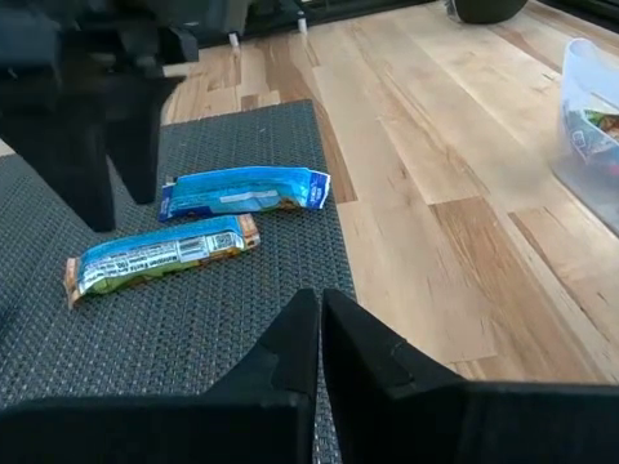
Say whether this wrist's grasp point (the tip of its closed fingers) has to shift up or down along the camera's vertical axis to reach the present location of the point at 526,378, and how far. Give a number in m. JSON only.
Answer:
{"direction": "down", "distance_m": 0.046}

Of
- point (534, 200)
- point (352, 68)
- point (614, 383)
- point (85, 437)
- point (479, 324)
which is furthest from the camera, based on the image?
point (352, 68)

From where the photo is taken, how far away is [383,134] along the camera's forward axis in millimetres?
377

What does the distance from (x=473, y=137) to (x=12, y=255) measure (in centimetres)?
38.2

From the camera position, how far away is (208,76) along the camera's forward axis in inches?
22.10

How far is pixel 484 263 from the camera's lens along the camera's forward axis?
0.249 meters

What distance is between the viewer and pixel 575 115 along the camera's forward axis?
0.271 m

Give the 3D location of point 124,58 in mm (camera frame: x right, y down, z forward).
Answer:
(-96, -90, 210)

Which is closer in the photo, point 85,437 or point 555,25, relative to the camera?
point 85,437

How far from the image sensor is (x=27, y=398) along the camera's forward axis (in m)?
0.212

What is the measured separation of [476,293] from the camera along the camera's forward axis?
0.765 feet

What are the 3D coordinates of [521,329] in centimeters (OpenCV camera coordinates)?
(10.4, 4.8, 21.3)

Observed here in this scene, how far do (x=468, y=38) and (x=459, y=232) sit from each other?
0.362m

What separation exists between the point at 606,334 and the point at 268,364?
8.04 inches

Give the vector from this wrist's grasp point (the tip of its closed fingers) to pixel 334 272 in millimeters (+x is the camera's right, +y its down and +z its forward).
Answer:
(13, 5, 147)

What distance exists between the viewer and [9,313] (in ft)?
0.862

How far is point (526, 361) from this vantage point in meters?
0.200

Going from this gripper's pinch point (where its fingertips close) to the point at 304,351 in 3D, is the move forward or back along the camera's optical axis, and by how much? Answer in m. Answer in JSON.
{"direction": "back", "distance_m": 0.039}

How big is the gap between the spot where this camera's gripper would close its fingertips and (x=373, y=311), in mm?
129

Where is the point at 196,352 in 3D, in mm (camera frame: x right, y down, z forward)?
(-62, 66, 224)

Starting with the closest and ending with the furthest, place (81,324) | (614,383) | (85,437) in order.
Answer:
(85,437) → (614,383) → (81,324)

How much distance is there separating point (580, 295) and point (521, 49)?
358mm

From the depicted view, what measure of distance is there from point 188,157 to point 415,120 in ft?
0.699

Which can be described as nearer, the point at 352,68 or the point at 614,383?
the point at 614,383

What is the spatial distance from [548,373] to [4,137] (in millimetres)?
259

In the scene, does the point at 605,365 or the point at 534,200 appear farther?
the point at 534,200

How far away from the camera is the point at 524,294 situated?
0.750 ft
